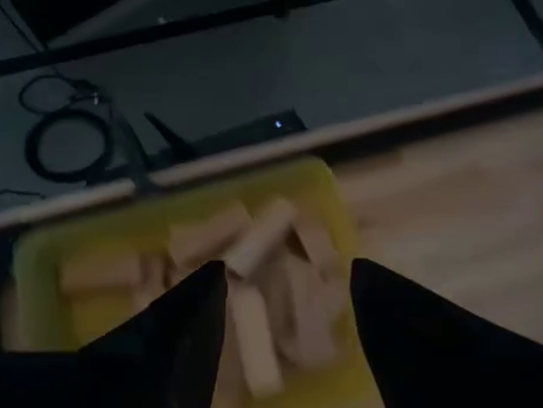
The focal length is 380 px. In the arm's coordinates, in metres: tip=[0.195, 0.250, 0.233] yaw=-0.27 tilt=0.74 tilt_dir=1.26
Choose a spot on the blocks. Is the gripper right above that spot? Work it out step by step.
Blocks: at (255, 251)
Going straight down, the gripper lands at: (262, 333)
Gap right in the image ≈ -0.006 m
Gap up in the image ≈ 0.065 m
Image right, in the arm's axes = (cos(yaw), sin(yaw)) = (cos(-0.27), sin(-0.27)) = (0.964, -0.267)
Image up, in the arm's axes = (-sin(yaw), cos(yaw)) = (0.267, 0.964)
Move = gap right × image right + gap up × image up = -0.006 × (0.964, -0.267) + 0.065 × (0.267, 0.964) = (0.012, 0.064) m
Target = tip + move = (0.195, 0.250) + (0.012, 0.064) = (0.207, 0.314) m
Length of the move = √(0.012² + 0.064²) = 0.065 m
Lined up (within 0.02 m)? 0.065 ≥ 0.02, so no
